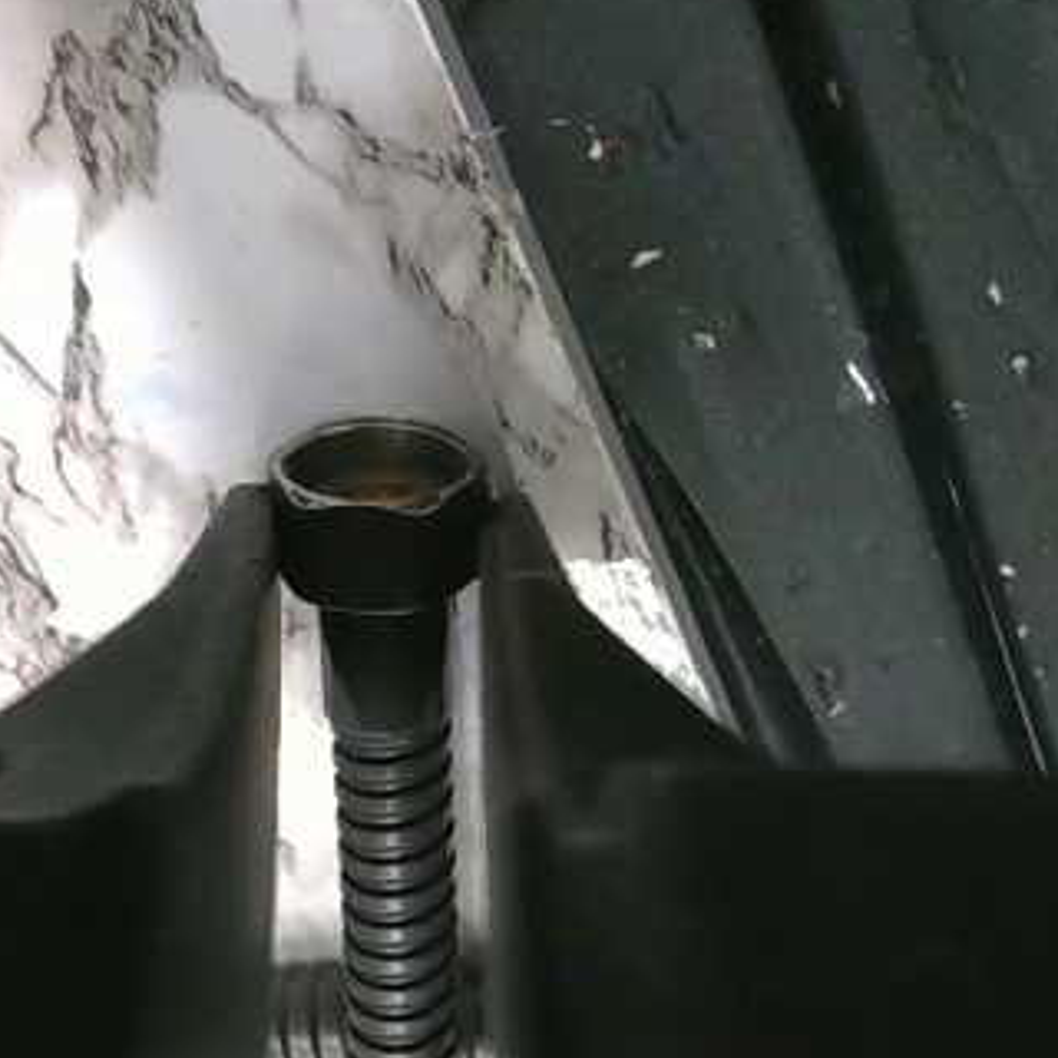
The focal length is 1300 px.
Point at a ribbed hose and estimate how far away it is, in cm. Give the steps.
Pixel: (391, 778)
Endpoints: (347, 933), (456, 930)
Apparent span = sqrt((456 - 347)**2 + (933 - 930)**2) = 109 px
True span ~ 1.3 cm
Depth = focal length * true span / apparent span = 1300 * 1.3 / 109 = 15.5 cm
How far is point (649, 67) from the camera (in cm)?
13.5
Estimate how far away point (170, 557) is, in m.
0.158
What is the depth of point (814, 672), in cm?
15.7
